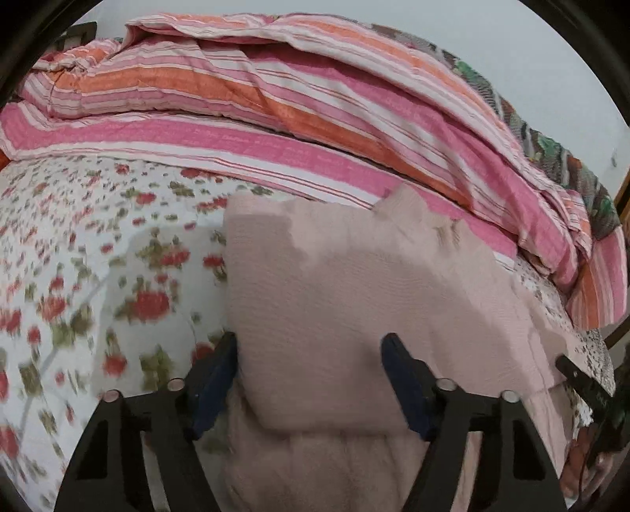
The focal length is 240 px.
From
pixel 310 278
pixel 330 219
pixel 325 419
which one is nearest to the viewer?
pixel 325 419

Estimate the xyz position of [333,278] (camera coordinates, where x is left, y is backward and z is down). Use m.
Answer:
(-0.014, -0.154, 0.003)

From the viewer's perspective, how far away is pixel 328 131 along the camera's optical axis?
26.2cm

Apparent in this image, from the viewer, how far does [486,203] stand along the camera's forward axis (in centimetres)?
29.5

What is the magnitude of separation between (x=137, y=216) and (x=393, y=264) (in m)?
0.210

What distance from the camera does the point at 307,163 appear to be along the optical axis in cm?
25.8

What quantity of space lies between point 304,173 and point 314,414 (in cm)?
22.9

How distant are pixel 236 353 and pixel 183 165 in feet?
0.693

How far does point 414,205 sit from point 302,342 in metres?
0.195

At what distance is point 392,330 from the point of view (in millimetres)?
145

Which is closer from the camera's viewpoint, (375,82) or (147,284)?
(147,284)

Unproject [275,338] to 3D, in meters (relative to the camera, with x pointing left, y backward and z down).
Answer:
(0.017, -0.112, 0.031)

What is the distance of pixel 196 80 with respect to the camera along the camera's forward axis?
20.8 centimetres

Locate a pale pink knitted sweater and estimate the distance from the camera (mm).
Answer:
(354, 299), 149 mm

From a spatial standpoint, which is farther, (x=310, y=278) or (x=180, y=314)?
(x=310, y=278)

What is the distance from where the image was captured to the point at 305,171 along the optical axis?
249mm

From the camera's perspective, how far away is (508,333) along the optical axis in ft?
0.590

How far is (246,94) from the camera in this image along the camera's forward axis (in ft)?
0.741

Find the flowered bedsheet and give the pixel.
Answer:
(99, 284)
